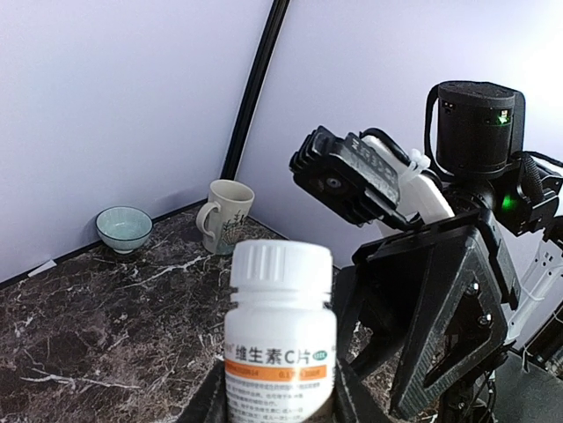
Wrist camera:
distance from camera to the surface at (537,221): 188 mm
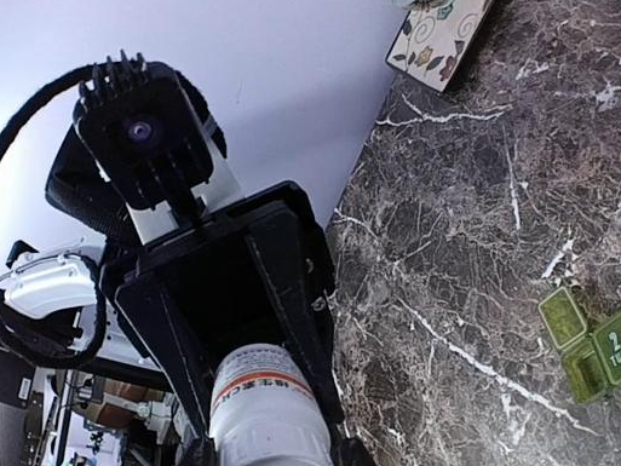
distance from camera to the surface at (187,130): 128 mm
